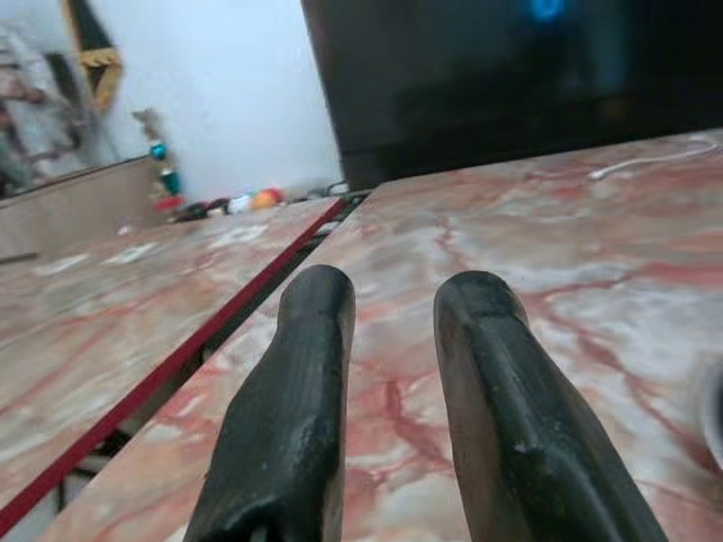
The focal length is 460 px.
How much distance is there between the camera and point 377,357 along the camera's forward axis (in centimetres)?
36.9

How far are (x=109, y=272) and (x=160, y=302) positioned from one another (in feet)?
1.029

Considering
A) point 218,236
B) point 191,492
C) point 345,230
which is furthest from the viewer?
point 218,236

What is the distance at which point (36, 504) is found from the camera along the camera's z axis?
34.2 centimetres

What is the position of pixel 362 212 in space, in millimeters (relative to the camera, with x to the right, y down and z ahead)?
(-5, -102, 777)

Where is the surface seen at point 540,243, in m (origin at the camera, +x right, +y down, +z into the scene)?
(0.190, -0.032, 0.496)

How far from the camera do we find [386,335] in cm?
39.5

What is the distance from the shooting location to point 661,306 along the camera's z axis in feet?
1.124

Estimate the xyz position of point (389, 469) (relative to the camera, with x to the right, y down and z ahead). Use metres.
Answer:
(0.014, 0.113, 0.263)

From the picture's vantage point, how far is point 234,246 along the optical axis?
32.88 inches

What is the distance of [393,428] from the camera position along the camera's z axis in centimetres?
29.2

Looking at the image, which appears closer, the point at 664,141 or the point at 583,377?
the point at 583,377

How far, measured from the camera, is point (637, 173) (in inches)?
25.17

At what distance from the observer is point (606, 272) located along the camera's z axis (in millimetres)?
407

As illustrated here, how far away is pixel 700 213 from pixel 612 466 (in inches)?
20.65

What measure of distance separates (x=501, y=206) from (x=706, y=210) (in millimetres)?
239

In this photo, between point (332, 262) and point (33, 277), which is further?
point (33, 277)

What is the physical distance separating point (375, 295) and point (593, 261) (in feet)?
0.695

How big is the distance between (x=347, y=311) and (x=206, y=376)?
34.5cm

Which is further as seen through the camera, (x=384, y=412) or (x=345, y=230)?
(x=345, y=230)

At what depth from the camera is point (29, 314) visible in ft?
2.479

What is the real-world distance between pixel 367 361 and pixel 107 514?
0.198 meters

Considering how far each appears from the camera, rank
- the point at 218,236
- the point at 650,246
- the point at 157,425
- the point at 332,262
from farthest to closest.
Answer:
the point at 218,236
the point at 332,262
the point at 650,246
the point at 157,425
